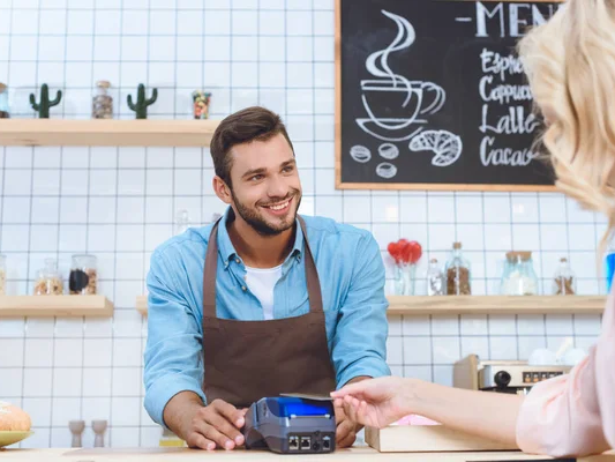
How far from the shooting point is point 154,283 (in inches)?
85.6

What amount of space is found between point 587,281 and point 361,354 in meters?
2.06

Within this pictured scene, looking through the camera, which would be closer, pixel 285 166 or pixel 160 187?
pixel 285 166

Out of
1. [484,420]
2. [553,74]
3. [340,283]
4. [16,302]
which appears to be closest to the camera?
[553,74]

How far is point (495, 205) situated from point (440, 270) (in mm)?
414

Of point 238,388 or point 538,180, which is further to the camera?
point 538,180

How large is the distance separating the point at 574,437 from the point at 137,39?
3.11 m

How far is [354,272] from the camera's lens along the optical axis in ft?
7.47

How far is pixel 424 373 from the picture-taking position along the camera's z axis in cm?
370

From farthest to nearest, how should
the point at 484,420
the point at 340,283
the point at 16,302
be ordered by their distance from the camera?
the point at 16,302 → the point at 340,283 → the point at 484,420

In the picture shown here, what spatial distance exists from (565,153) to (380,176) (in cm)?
279

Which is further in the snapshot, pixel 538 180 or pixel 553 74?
pixel 538 180

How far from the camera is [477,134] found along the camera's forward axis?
3862 mm

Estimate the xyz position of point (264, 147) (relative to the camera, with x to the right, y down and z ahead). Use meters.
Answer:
(-0.11, -0.22, 2.28)

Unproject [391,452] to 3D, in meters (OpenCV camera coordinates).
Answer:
(0.13, 0.34, 1.34)

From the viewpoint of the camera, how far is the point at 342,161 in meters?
3.80

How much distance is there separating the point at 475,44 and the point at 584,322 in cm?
132

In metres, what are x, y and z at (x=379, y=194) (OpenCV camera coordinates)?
(0.31, -0.16, 3.81)

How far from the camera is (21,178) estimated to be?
3.75 meters

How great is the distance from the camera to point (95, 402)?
3.61 m

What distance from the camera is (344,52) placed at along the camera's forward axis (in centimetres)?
389

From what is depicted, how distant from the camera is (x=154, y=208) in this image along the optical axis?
3756 millimetres

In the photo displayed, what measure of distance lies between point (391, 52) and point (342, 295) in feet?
6.25
